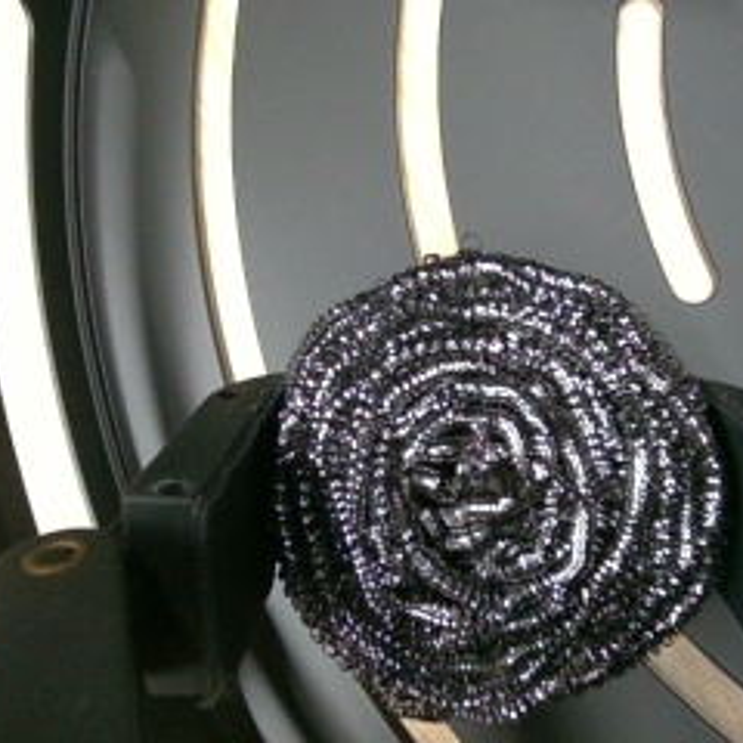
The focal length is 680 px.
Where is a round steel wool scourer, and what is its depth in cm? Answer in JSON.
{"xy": [503, 475], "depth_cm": 7.5}
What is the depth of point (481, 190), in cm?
12.2
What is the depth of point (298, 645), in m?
0.120
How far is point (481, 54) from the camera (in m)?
0.124
